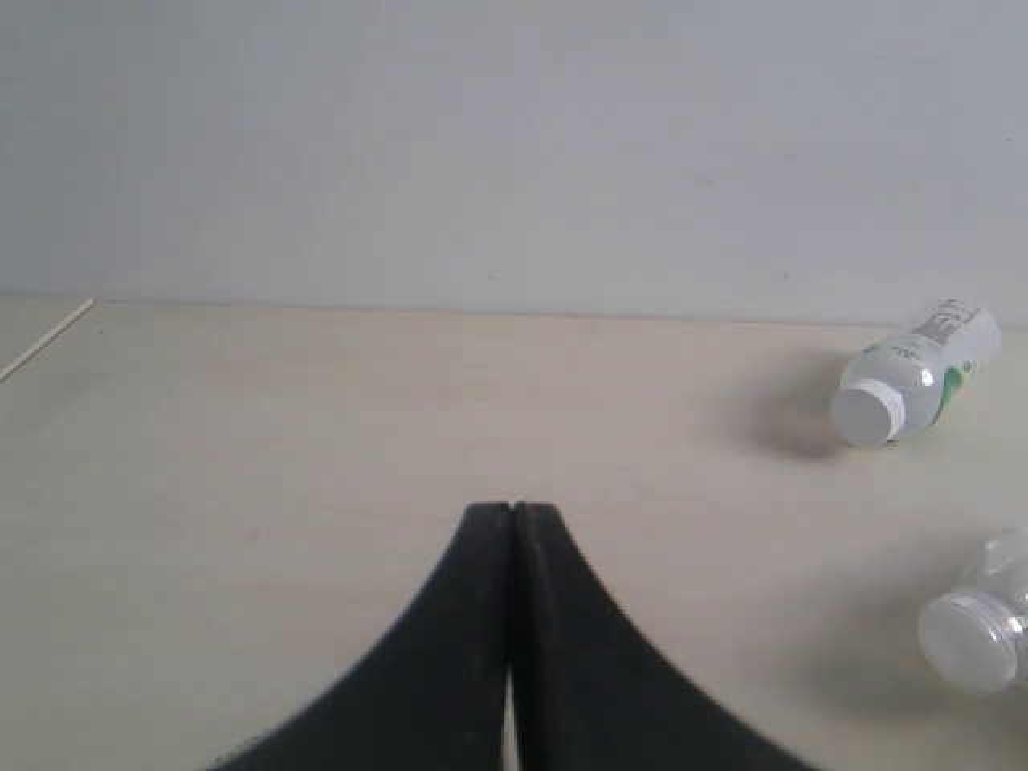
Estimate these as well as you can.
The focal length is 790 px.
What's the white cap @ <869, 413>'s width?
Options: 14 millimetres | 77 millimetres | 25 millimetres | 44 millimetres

44 millimetres

